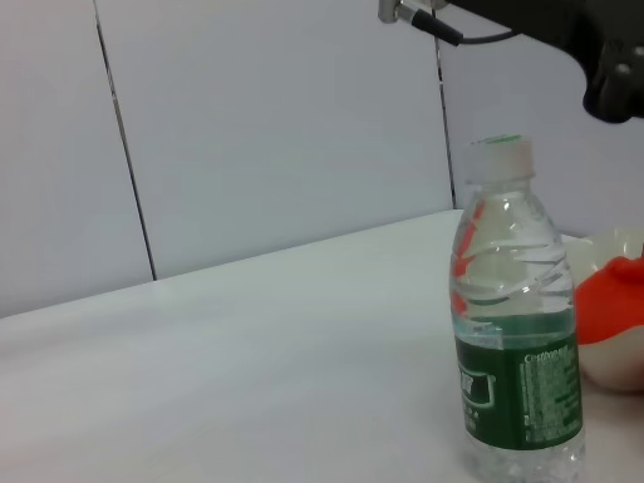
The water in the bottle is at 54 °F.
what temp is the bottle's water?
54 °F

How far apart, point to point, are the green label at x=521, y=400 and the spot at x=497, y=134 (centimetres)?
56.0

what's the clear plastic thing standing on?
a white surface

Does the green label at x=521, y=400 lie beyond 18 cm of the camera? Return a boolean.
true

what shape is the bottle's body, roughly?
roughly cylindrical

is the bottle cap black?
no, it's white and pale green

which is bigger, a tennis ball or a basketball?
a basketball

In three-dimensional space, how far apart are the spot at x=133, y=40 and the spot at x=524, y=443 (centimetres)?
63.9

